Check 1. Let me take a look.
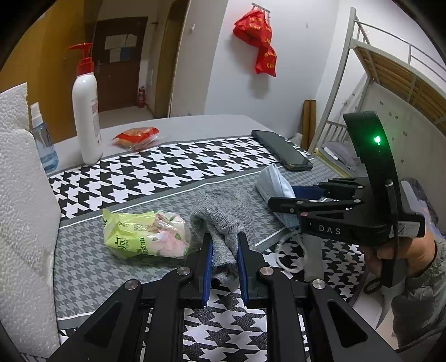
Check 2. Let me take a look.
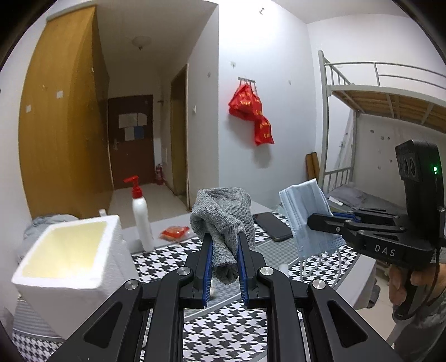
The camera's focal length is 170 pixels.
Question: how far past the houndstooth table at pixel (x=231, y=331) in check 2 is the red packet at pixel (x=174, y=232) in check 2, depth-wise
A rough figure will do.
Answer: 26 centimetres

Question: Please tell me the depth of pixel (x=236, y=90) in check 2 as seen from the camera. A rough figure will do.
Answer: 136 centimetres

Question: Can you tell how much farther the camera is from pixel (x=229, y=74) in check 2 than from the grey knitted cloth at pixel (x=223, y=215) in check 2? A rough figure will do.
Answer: 117 centimetres

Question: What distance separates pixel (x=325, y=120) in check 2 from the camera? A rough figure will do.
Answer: 114 centimetres

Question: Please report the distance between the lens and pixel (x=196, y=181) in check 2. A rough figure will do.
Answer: 203 centimetres

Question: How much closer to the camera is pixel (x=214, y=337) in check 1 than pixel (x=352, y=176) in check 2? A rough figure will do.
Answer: 169 centimetres

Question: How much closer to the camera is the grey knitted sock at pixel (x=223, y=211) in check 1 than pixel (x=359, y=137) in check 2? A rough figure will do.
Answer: 148 centimetres

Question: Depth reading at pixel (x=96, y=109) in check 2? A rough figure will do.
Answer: 177 centimetres

